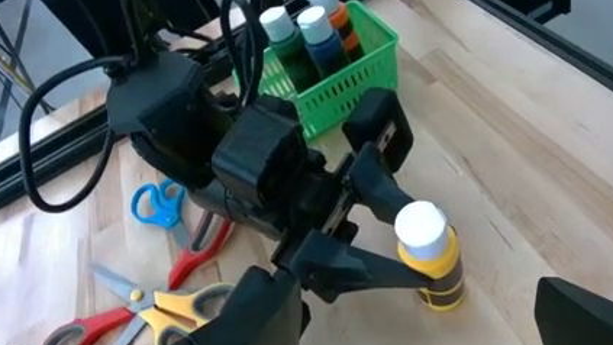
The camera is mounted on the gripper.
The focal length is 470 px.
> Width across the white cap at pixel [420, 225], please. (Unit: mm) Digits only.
32
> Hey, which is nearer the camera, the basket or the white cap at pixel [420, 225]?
white cap
